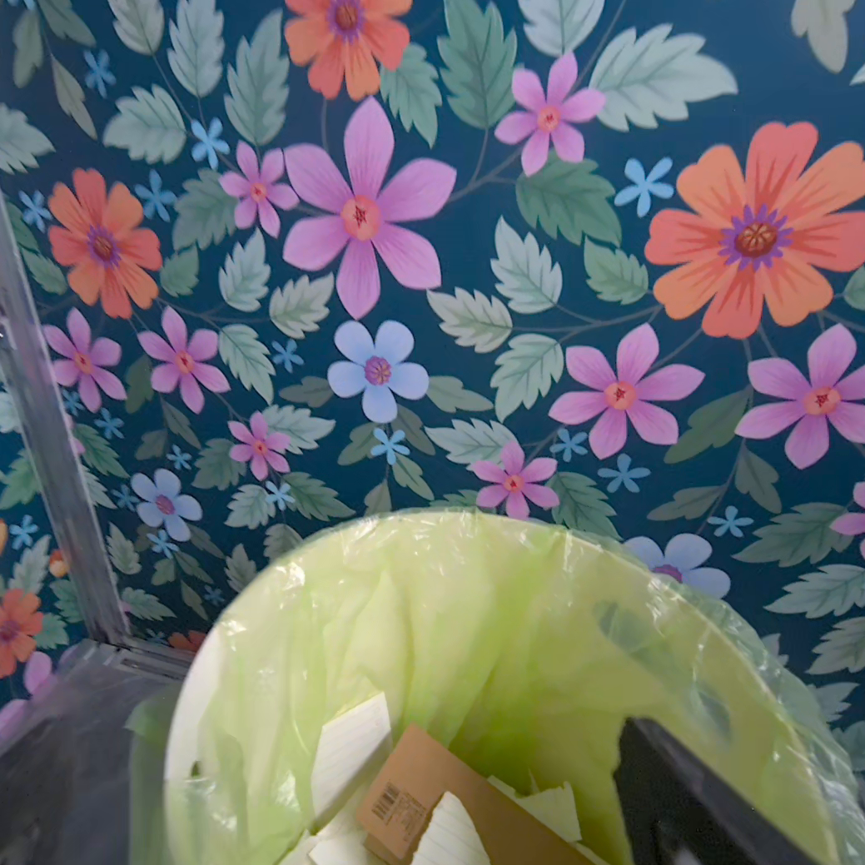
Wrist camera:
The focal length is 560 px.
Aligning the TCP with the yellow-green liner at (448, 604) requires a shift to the right.
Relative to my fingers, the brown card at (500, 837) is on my right.
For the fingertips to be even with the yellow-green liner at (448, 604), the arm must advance twenty-one centimetres.
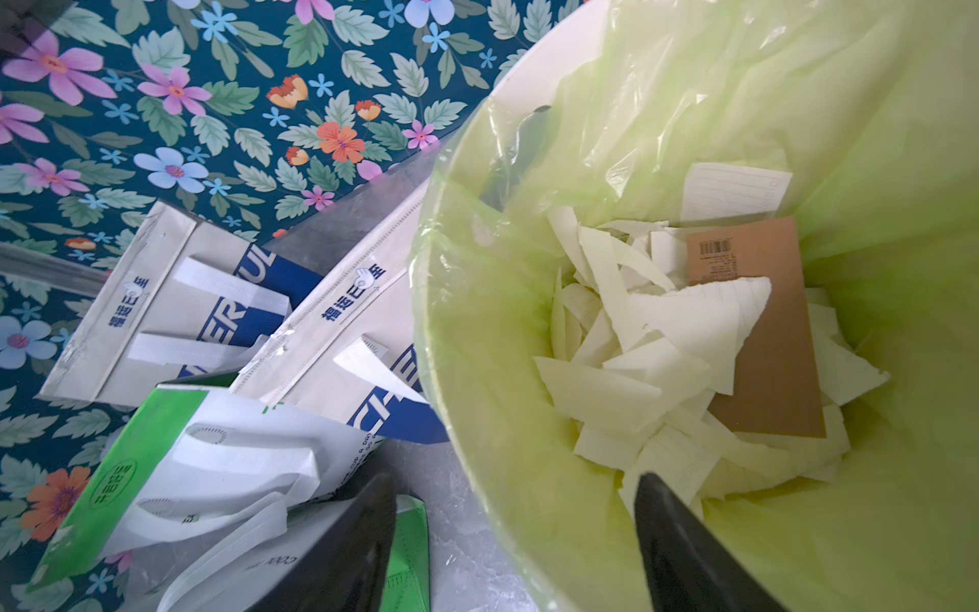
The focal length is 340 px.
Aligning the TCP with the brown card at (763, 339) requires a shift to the right.
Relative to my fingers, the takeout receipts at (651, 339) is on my right.
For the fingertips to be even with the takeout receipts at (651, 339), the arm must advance sixteen centimetres.
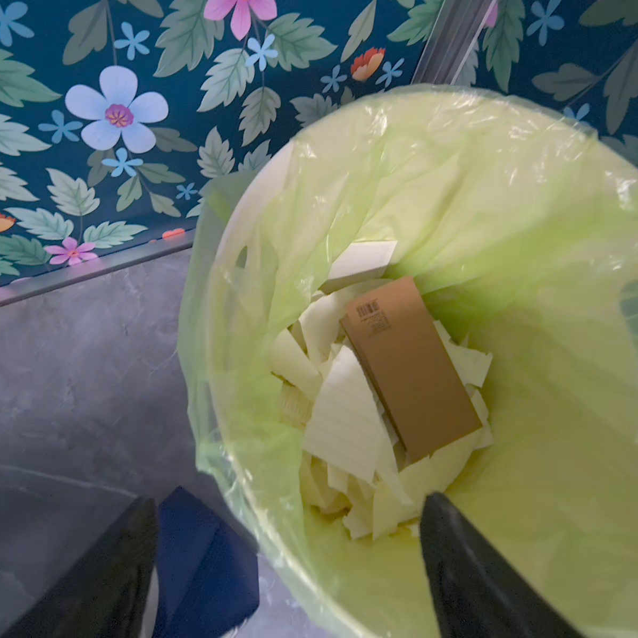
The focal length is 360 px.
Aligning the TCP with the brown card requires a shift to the right.
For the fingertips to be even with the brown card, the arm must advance nineteen centimetres.
